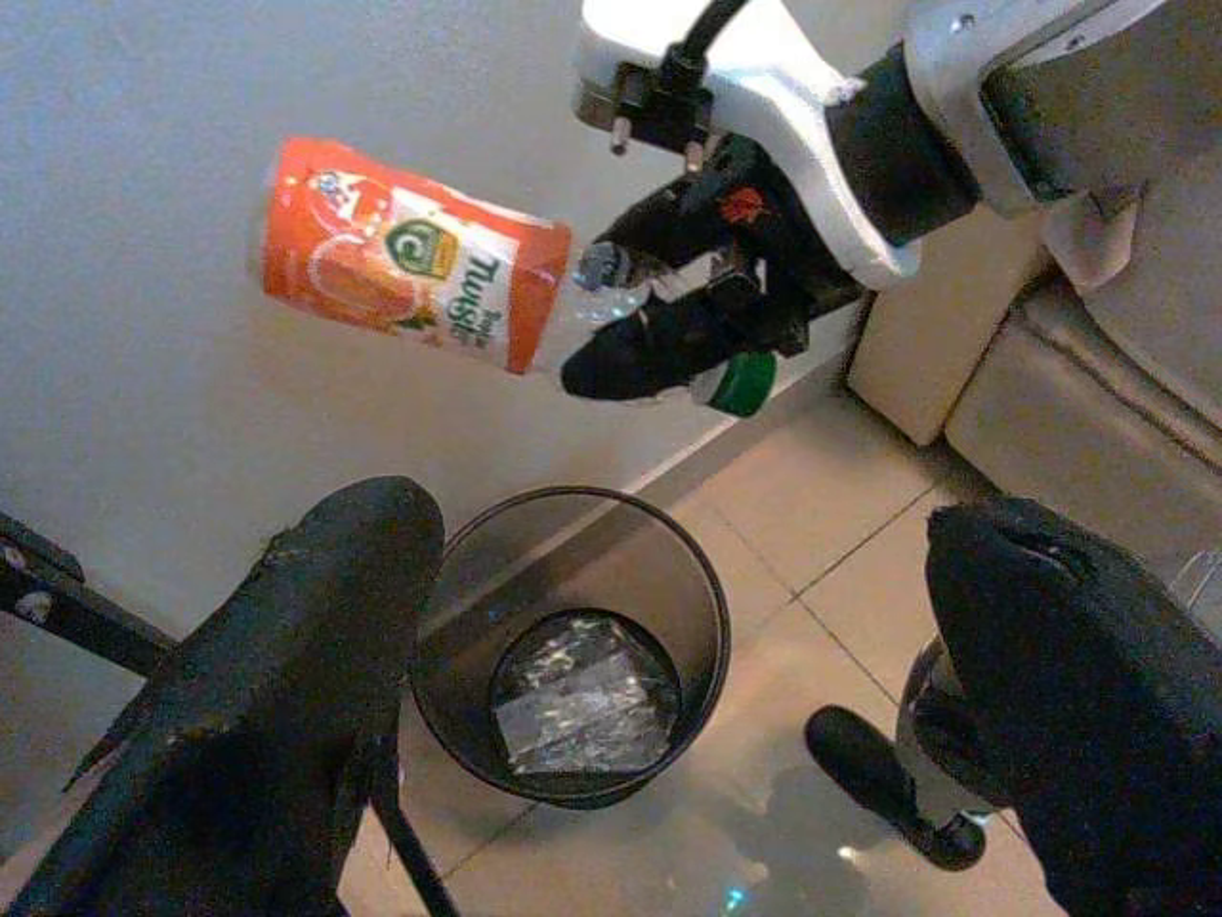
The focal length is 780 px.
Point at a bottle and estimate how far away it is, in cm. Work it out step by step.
Pixel: (367, 243)
Edge pixels: (265, 206), (599, 328)
Size in pixels = sqrt((599 - 265)^2 + (328 - 206)^2) = 356 px
Actual size ≈ 11.0 cm
Distance = focal length * actual size / size in pixels = 780 * 11.0 / 356 = 24.1 cm
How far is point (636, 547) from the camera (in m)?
0.77
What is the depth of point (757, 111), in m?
0.18
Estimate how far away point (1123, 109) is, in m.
0.16
